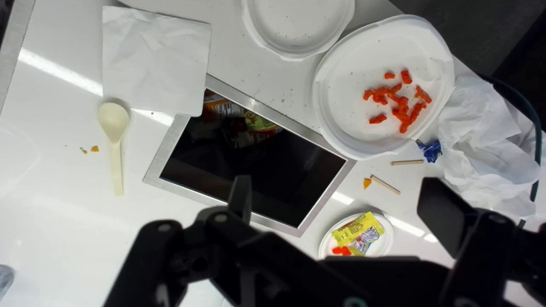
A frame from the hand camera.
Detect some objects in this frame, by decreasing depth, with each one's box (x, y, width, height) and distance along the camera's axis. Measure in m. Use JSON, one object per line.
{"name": "white plate", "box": [319, 213, 75, 46], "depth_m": 0.622}
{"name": "yellow candy wrapper", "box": [332, 212, 52, 43], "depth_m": 0.583}
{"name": "blue crumpled wrapper", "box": [416, 139, 26, 24], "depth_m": 0.537}
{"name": "crumpled white tissue", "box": [439, 76, 101, 142], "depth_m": 0.530}
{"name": "orange food crumb", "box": [414, 85, 18, 19], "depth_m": 0.481}
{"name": "orange food crumb", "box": [401, 70, 11, 14], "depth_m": 0.464}
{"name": "white plate", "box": [312, 15, 143, 145], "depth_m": 0.442}
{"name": "white plate", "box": [241, 0, 113, 61], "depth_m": 0.408}
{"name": "white plastic spoon", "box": [98, 102, 31, 94], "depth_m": 0.402}
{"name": "crumpled white tissue", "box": [102, 6, 110, 110], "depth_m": 0.388}

